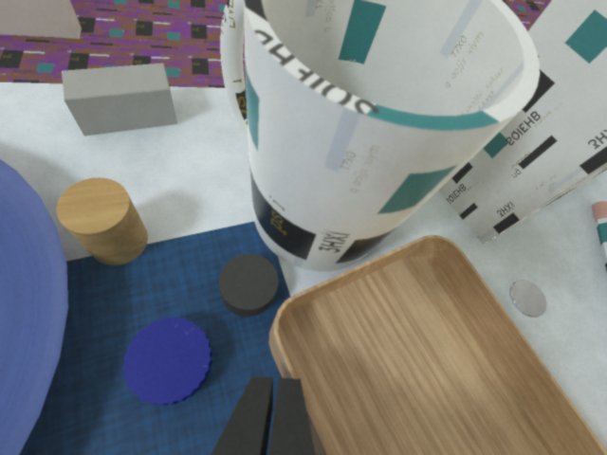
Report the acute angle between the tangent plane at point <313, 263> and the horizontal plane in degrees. 86
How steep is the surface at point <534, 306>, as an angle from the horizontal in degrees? 0
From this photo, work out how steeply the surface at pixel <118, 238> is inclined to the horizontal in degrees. 90
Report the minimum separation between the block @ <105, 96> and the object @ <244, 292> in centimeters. 10
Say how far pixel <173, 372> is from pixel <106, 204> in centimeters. 8
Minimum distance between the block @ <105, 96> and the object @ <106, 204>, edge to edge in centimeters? 6
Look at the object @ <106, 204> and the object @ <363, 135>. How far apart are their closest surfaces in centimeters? 5
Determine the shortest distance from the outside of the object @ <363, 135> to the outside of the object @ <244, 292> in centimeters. 1
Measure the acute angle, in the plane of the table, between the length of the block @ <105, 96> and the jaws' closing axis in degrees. 22
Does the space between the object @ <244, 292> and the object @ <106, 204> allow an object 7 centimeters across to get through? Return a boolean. false
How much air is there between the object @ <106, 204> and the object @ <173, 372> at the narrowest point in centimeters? 4
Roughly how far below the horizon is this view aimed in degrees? 61
